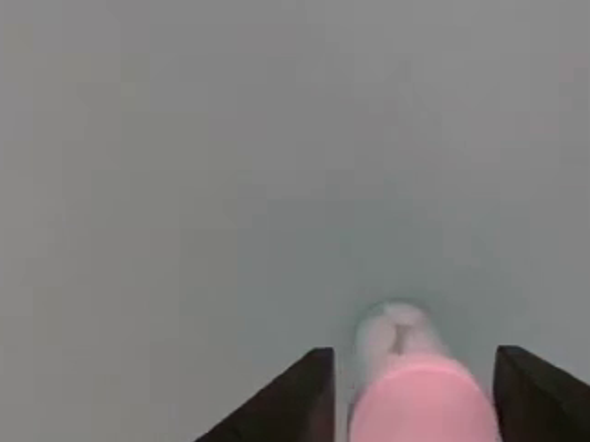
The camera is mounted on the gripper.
Input: Robot, how far are your fingertips from the round pink cap (cm)? Digits only.
Output: 1.4
